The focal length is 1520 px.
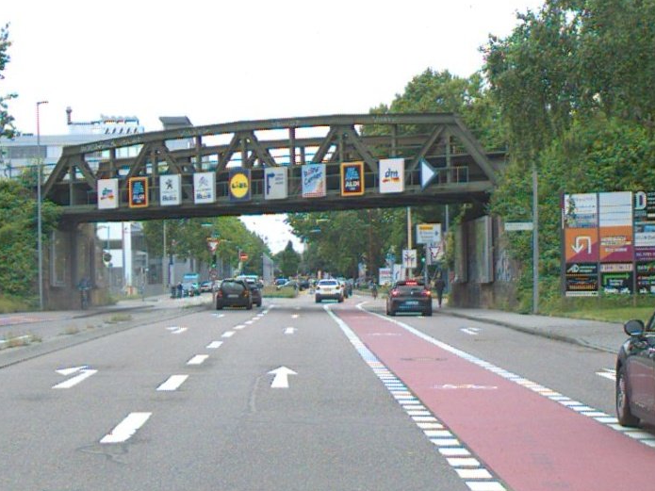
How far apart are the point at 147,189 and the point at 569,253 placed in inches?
1236

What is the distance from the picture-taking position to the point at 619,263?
51973 mm

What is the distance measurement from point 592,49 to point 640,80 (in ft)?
6.91

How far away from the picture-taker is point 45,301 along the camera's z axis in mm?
77849

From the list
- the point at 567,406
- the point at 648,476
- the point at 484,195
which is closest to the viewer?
the point at 648,476

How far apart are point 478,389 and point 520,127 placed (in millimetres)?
17692

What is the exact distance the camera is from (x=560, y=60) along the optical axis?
36930 mm

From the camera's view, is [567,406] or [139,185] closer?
[567,406]

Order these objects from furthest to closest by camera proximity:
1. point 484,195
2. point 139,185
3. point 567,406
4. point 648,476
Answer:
point 139,185 > point 484,195 > point 567,406 > point 648,476

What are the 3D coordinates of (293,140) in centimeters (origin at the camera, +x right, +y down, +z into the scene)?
(-167, -483, 7397)

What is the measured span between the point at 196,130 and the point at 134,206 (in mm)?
5255

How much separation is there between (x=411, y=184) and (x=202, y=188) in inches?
463

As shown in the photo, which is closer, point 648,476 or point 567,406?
point 648,476

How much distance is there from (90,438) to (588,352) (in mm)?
17752

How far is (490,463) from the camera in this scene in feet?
41.0

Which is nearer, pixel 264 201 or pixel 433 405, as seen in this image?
pixel 433 405

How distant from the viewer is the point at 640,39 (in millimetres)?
37070

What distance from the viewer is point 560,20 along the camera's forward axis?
124 feet

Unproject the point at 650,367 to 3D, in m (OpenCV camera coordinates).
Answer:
(2.99, 1.08, 14.12)

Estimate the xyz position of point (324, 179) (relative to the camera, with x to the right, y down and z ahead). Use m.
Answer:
(-0.14, -3.01, 72.48)

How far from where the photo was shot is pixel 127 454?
510 inches

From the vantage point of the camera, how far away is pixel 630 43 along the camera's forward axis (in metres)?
36.5

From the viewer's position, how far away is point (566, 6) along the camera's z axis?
4173 cm
